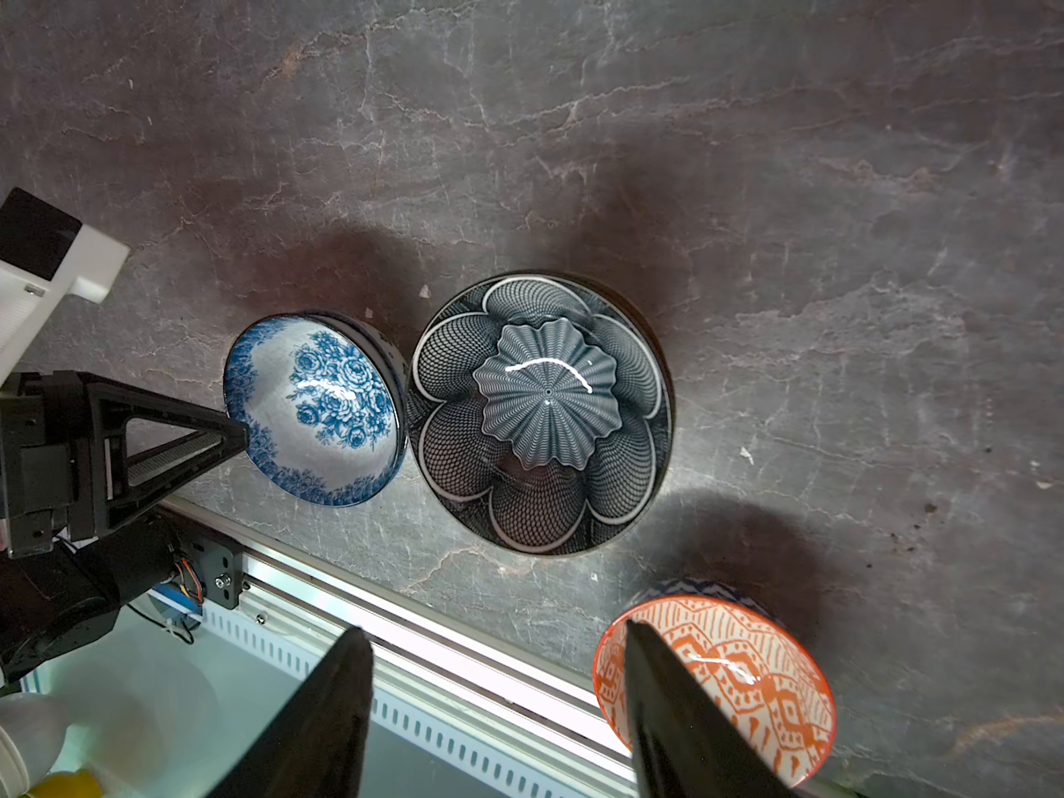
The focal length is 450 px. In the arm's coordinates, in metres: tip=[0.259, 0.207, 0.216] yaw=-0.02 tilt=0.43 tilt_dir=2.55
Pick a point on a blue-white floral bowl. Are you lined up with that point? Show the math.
Blue-white floral bowl: at (313, 385)
Spot straight below the gripper: (595, 444)
Offset right in the image ≈ -0.182 m
Offset up in the image ≈ 0.009 m
Image right, in the arm's axes = (cos(yaw), sin(yaw)) = (cos(-0.02), sin(-0.02)) = (1.000, -0.020)
Image up, in the arm's axes = (-sin(yaw), cos(yaw)) = (0.020, 1.000)
Move = offset right · image right + offset up · image up = -0.182 · (1.000, -0.020) + 0.009 · (0.020, 1.000) = (-0.182, 0.013) m
Goal = tip + move = (0.259, 0.207) + (-0.182, 0.013) = (0.077, 0.220) m
Distance to move = √((-0.182)² + 0.013²) = 0.182 m
Lined up (within 0.02 m)? 0.182 ≥ 0.02, so no
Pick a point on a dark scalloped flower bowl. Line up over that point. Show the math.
Dark scalloped flower bowl: at (541, 424)
Spot straight below the gripper: (595, 444)
Offset right in the image ≈ -0.029 m
Offset up in the image ≈ 0.004 m
Image right, in the arm's axes = (cos(yaw), sin(yaw)) = (cos(-0.02), sin(-0.02)) = (1.000, -0.020)
Image up, in the arm's axes = (-sin(yaw), cos(yaw)) = (0.020, 1.000)
Move = offset right · image right + offset up · image up = -0.029 · (1.000, -0.020) + 0.004 · (0.020, 1.000) = (-0.029, 0.005) m
Goal = tip + move = (0.259, 0.207) + (-0.029, 0.005) = (0.230, 0.212) m
Distance to move = √((-0.029)² + 0.005²) = 0.029 m
Lined up already (within 0.02 m)? 0.029 ≥ 0.02, so no
